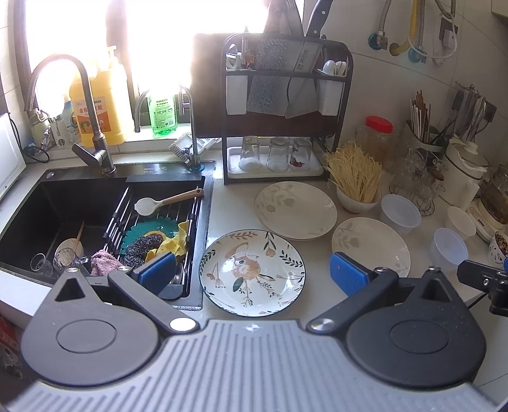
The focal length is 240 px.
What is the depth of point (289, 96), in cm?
49.5
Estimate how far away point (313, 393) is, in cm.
3.6
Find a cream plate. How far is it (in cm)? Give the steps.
Position in the image: (251, 272)
Edges: (199, 273), (305, 273)
Apparent span = 305 - 199 = 106 px
Physical span ≈ 18.2 cm
Distance from the camera = focal length · physical span / apparent span = 240 · 18.2 / 106 = 41.2 cm
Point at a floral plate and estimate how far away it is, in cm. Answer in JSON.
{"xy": [365, 239], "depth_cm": 48.3}
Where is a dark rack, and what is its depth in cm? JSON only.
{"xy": [323, 129], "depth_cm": 60.2}
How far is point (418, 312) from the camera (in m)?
0.06
